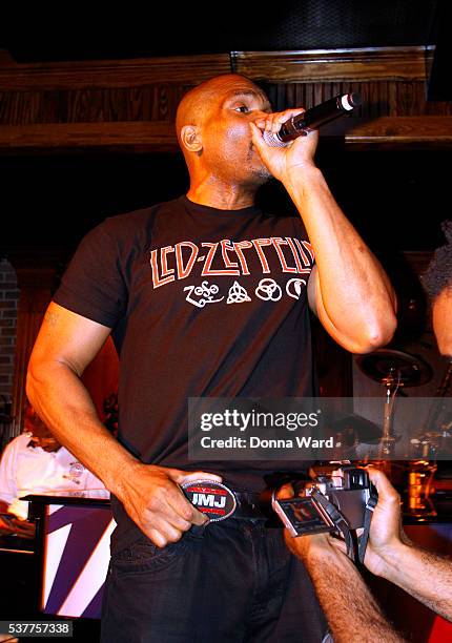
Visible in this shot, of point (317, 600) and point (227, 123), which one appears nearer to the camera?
point (317, 600)

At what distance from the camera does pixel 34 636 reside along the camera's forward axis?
253cm

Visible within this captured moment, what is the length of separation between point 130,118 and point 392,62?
4.83ft

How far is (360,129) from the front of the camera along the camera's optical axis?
3561 mm

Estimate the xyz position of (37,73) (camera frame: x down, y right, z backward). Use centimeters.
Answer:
(-142, -108, -377)

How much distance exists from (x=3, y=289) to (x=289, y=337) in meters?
4.92

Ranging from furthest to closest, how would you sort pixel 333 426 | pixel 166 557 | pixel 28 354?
pixel 28 354 > pixel 333 426 > pixel 166 557

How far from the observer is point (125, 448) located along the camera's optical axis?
1.21 m

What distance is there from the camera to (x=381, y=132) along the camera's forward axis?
3.55 metres

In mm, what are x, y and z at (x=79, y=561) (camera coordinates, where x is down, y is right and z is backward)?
(918, -561, -2512)

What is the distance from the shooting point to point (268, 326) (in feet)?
4.10

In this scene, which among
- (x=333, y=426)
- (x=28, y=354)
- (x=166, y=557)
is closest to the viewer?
(x=166, y=557)

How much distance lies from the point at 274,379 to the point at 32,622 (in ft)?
6.17

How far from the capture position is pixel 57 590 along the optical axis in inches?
98.7

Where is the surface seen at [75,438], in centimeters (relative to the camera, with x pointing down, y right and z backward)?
(21, -27, -118)

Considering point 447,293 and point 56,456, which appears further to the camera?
point 56,456

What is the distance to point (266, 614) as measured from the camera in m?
1.09

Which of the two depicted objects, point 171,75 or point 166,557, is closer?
point 166,557

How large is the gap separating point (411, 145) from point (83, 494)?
249 cm

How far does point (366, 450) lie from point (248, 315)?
3486 millimetres

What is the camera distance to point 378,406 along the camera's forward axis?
521 centimetres

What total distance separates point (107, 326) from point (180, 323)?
17 centimetres

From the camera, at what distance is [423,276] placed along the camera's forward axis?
169 centimetres
